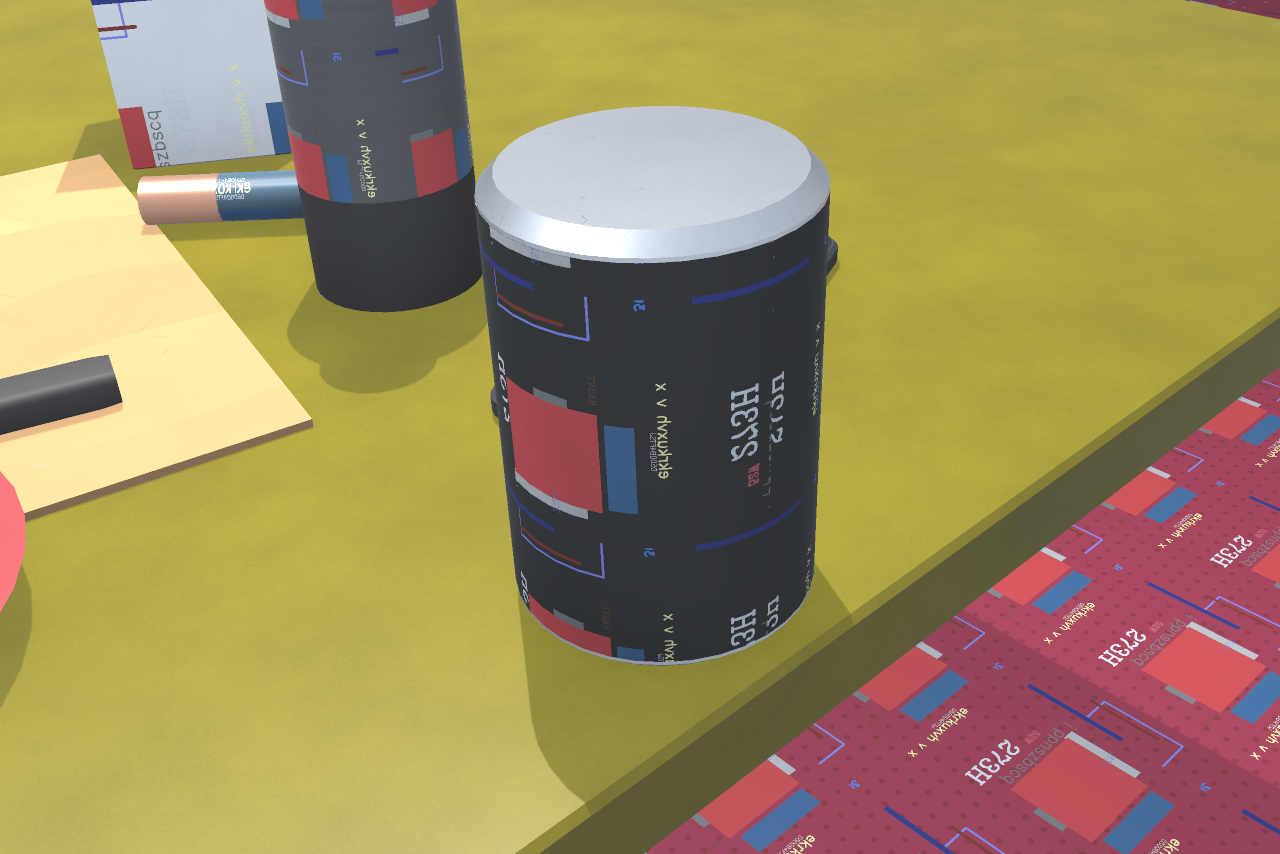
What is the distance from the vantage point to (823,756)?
1166mm

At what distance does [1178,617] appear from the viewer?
129.6 cm

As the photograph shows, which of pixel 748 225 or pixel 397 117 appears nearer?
pixel 748 225

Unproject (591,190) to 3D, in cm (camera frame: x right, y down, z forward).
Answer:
(-1.0, -4.7, 27.3)

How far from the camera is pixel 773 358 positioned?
0.28m

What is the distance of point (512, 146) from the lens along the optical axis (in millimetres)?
295

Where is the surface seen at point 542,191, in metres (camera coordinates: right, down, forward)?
(-0.019, -0.047, 0.274)

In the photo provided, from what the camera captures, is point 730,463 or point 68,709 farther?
point 68,709

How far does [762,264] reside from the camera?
264 millimetres

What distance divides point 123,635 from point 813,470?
0.560 ft

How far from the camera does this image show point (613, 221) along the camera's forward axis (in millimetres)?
261

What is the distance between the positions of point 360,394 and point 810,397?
0.18 metres

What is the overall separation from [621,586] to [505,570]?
5.7 centimetres

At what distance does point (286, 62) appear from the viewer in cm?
43.0

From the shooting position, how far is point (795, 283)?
0.895 feet

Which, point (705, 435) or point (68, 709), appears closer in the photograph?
point (705, 435)

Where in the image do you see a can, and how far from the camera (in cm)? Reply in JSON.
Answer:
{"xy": [658, 375], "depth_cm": 27.0}

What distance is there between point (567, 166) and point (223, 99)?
0.34 m
